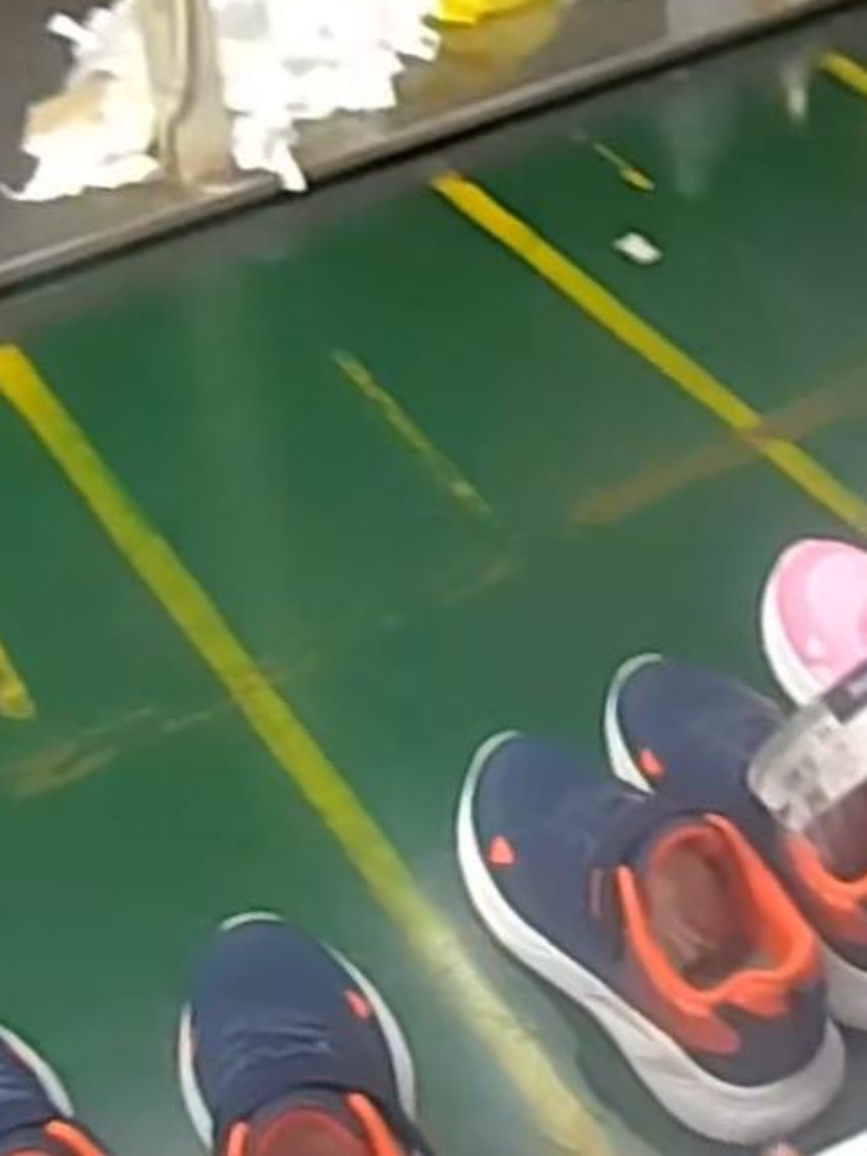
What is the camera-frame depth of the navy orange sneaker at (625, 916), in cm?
66.1
